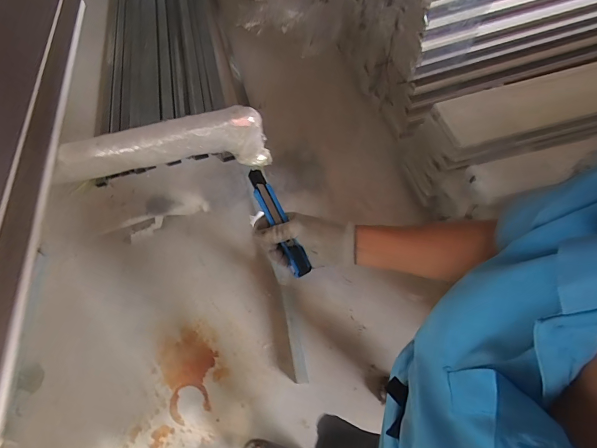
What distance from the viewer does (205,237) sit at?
61.25 inches

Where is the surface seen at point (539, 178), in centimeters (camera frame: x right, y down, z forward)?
(77.7, -14.6, 112.5)

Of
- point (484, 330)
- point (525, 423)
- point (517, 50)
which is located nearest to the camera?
point (525, 423)

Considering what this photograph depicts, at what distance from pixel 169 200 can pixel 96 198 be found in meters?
0.426

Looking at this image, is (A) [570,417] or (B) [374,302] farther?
(B) [374,302]

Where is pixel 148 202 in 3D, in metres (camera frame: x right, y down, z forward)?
(-0.802, -0.116, 1.743)

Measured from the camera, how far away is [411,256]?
446 mm

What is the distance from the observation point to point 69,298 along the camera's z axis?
1.420 metres

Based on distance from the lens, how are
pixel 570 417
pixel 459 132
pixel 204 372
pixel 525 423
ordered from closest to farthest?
pixel 525 423 < pixel 570 417 < pixel 459 132 < pixel 204 372

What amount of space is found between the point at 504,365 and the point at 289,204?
150.9 centimetres

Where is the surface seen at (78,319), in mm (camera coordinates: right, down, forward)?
(-957, 415, 1398)

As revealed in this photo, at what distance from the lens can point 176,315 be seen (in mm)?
1409

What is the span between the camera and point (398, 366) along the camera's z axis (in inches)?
21.37

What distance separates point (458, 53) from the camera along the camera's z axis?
1.413 m

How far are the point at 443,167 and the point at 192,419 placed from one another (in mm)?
1354

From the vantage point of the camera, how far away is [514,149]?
4.063ft

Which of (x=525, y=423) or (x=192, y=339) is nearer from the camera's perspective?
(x=525, y=423)

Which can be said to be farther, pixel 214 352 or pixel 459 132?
pixel 214 352

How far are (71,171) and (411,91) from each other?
1407 mm

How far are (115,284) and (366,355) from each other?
3.693 ft

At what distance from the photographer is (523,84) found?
1246mm

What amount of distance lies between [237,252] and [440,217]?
3.036 ft

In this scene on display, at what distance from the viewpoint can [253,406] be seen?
1.239 metres
